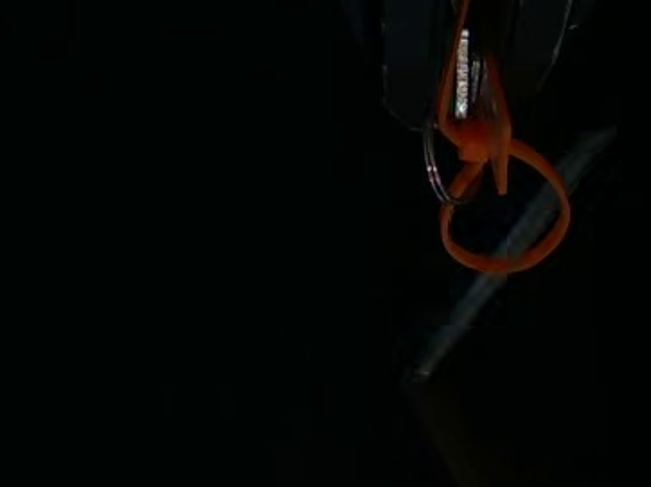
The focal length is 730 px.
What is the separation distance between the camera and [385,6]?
3.19 inches

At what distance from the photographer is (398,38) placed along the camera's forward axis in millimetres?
84

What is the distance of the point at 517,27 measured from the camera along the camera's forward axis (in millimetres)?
81

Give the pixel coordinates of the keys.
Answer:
(486, 168)

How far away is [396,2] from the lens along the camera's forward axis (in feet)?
0.262
